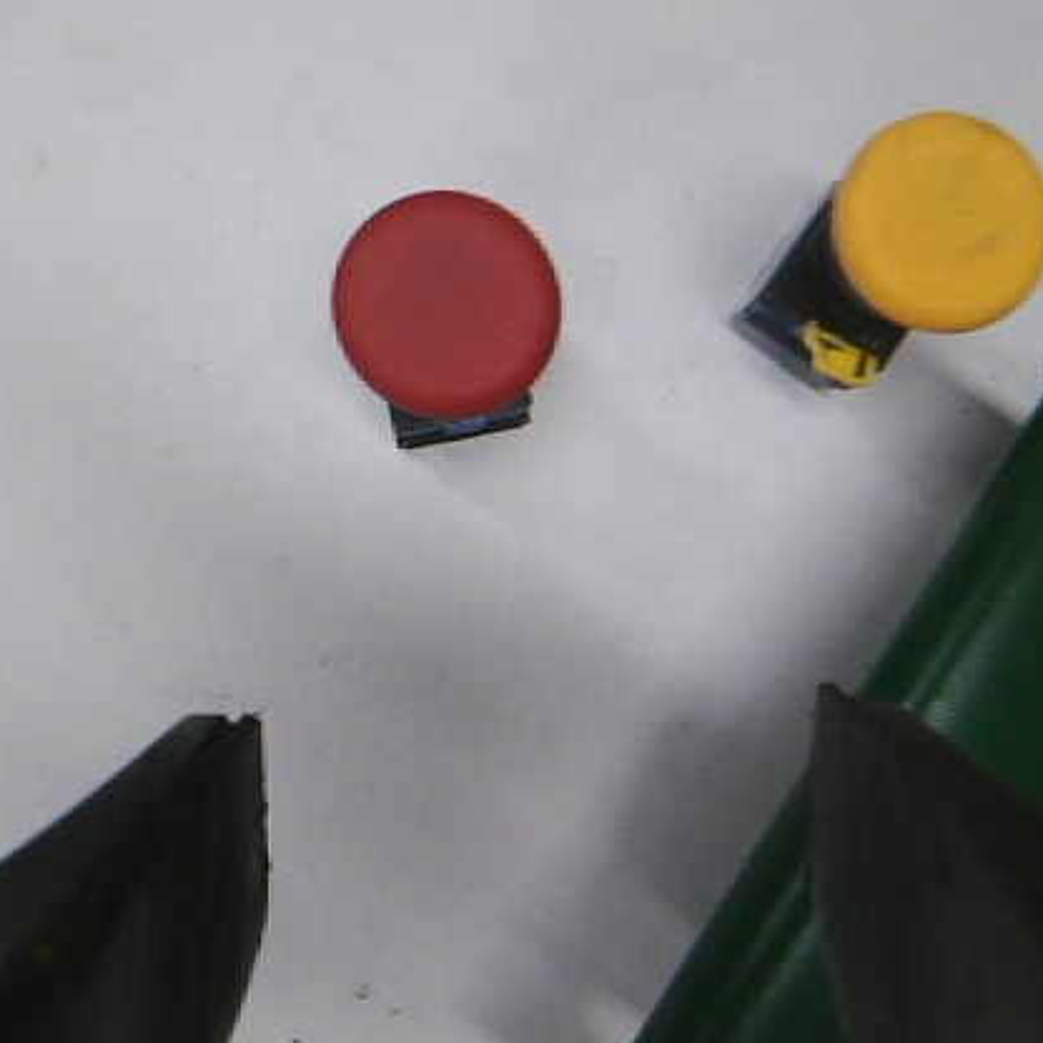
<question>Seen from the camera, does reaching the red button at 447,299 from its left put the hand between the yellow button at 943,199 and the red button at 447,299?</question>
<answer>No.</answer>
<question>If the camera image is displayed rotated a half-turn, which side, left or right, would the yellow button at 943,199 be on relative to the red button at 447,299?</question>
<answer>Left.</answer>
